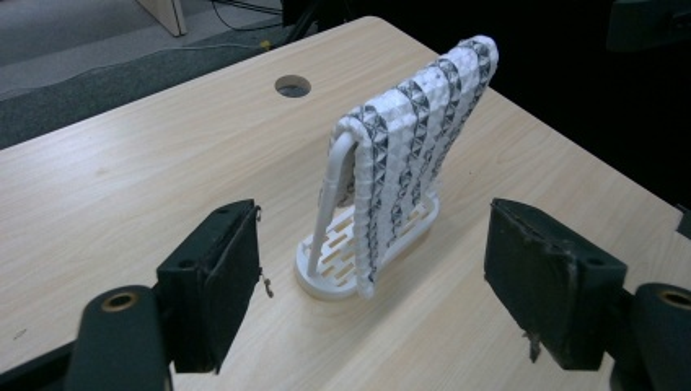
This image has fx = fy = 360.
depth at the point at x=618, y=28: 6.1 inches
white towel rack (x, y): x=326, y=212
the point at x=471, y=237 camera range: 14.8 inches
